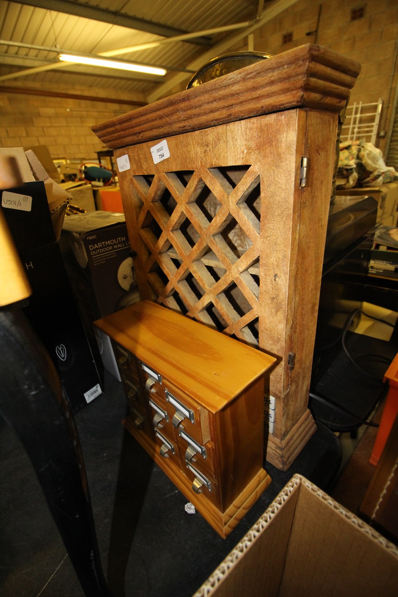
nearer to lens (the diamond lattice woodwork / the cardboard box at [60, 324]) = diamond lattice woodwork
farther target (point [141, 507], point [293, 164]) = point [141, 507]
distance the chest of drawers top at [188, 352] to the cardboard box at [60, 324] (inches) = 12.3
